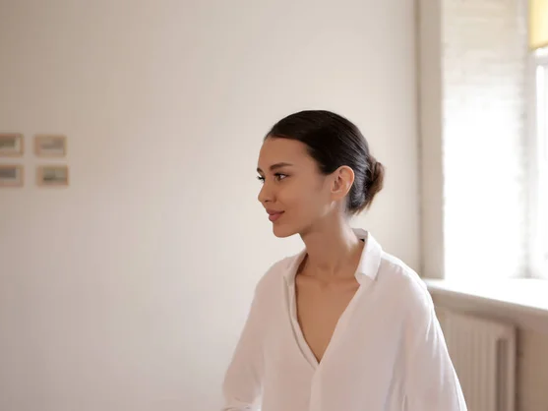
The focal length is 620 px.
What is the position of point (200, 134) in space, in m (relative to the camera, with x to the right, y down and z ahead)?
(-0.34, -0.33, 2.84)

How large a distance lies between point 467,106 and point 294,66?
870mm

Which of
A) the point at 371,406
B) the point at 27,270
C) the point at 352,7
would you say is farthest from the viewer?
the point at 352,7

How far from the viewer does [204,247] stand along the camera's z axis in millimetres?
2833

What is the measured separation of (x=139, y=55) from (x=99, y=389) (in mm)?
1480

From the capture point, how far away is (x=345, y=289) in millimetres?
1335

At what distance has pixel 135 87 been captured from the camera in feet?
9.05

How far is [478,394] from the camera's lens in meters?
2.59

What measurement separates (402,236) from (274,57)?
43.7 inches

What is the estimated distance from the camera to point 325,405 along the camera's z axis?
1.18 meters

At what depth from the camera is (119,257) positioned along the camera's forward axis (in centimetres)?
272

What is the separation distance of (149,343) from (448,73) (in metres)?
1.90

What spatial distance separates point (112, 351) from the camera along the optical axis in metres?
2.71

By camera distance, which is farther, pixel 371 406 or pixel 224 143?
pixel 224 143

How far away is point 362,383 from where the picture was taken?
119 cm

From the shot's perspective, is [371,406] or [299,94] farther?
[299,94]

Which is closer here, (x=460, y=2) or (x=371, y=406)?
(x=371, y=406)

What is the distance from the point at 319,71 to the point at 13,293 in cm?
172

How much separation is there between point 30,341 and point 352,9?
2.16 metres

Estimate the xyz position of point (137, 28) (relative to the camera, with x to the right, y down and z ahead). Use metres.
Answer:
(-0.61, -0.79, 2.77)

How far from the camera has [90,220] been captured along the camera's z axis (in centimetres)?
269

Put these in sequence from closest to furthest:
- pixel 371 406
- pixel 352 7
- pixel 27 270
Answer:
pixel 371 406
pixel 27 270
pixel 352 7

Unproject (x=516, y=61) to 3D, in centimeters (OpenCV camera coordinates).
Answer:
(120, -72, 309)
